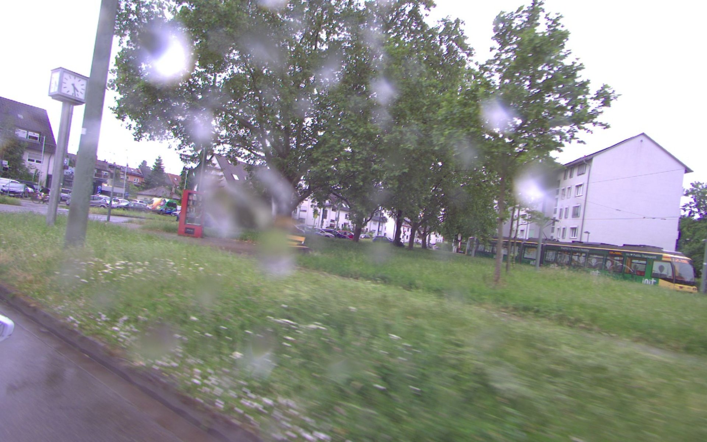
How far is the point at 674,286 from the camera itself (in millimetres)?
25099

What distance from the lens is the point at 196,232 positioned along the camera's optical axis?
58.6 feet

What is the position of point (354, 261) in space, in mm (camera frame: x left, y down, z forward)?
(8, 1181, 14549)

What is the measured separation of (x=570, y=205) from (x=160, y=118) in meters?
48.8

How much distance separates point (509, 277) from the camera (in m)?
15.5

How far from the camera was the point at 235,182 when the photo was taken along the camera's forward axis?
66710 millimetres

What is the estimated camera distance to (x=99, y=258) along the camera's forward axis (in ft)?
20.8

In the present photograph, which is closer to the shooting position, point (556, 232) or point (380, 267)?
point (380, 267)

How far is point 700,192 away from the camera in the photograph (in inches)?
2153

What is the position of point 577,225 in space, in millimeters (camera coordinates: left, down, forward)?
(-28226, -711, 46012)

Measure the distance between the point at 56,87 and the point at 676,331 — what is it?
56.1 feet

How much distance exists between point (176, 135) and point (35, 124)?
179 feet

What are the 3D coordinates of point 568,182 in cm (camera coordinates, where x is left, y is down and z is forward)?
(-2926, -632, 4986)

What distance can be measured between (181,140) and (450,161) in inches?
666

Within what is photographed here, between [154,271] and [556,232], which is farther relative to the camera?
[556,232]

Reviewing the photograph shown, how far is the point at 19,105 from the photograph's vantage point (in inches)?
2250

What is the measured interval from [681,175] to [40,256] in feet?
192

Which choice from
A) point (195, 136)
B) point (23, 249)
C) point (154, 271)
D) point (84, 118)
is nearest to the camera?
point (154, 271)

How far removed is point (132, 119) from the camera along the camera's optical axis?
17554mm

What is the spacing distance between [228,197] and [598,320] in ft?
209

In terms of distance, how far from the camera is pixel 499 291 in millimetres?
11191

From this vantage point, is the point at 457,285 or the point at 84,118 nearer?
the point at 84,118

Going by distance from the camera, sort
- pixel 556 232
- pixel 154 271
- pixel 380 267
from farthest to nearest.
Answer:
pixel 556 232
pixel 380 267
pixel 154 271
